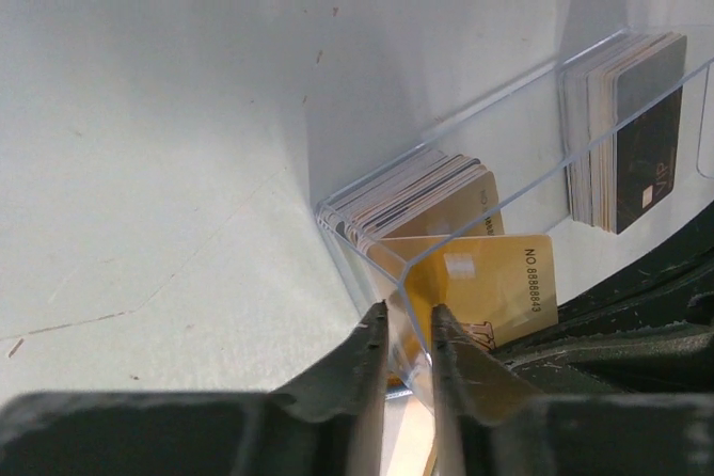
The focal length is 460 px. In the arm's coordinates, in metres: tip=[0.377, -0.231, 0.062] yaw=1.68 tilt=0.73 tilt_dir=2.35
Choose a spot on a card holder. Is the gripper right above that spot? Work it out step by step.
Card holder: pixel (460, 210)
Spot straight below the gripper: (379, 291)
Offset right in the picture ~ 0.028 m
Offset up in the picture ~ 0.027 m
Picture right, in the arm's axes = (cos(yaw), sin(yaw)) = (cos(1.68), sin(1.68)) = (-0.109, 0.994)
Picture up, in the arm's axes = (-sin(yaw), cos(yaw)) = (-0.994, -0.109)
Move = offset right * picture right + offset up * picture up = 0.028 * (-0.109, 0.994) + 0.027 * (-0.994, -0.109) = (-0.030, 0.025) m
Target = tip + move = (0.377, -0.231) + (-0.030, 0.025) = (0.347, -0.206) m
Distance to move = sqrt((-0.030)**2 + 0.025**2) = 0.039 m
Lined up (within 0.02 m)? 0.039 >= 0.02, so no
